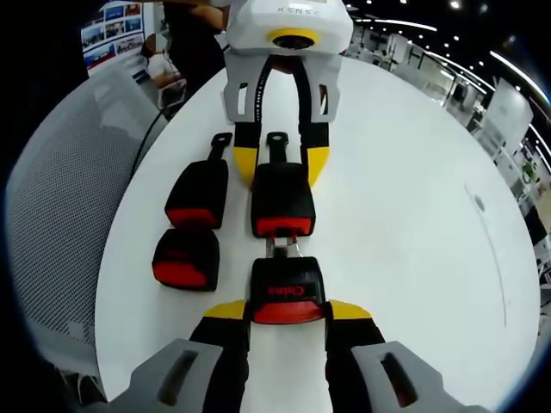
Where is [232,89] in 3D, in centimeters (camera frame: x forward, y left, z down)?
(12.3, 4.0, -10.4)

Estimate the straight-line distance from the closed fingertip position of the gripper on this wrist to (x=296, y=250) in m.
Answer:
0.040

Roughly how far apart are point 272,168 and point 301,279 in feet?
0.360

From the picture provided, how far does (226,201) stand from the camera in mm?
184

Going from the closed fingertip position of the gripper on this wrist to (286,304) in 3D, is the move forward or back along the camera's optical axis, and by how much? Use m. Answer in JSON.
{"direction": "back", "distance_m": 0.020}

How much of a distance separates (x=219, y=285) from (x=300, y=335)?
7.8cm

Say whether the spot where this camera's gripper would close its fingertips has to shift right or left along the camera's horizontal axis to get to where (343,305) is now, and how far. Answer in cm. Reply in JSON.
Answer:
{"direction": "right", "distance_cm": 3.3}

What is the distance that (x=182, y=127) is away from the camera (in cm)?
27.0

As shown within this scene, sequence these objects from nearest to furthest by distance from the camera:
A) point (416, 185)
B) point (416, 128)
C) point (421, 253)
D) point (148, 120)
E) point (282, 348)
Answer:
point (282, 348)
point (421, 253)
point (416, 185)
point (148, 120)
point (416, 128)

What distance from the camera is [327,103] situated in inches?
5.65

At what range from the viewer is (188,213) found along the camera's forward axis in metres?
0.141

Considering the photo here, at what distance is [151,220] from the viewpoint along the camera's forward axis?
167 mm

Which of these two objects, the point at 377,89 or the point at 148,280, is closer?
the point at 148,280

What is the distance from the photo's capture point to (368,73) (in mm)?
654

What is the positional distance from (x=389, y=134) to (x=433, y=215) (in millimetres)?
185

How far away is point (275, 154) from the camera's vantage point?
0.213 meters

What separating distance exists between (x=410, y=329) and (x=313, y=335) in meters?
0.099

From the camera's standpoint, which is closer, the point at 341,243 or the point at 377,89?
the point at 341,243

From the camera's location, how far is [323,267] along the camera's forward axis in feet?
0.496

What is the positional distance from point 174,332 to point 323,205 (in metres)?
0.189

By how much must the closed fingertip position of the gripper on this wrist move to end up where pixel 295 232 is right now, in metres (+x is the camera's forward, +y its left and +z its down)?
(0.026, -0.008, -0.045)

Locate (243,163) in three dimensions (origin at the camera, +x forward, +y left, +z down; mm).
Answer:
(166, 36, -47)

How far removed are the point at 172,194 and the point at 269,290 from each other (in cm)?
11.9

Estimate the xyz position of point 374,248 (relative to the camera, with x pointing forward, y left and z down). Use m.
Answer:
(0.162, -0.091, 0.035)

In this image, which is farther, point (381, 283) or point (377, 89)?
point (377, 89)

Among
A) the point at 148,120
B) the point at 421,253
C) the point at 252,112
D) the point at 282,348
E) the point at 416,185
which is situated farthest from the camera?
the point at 148,120

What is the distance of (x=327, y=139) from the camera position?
16.2cm
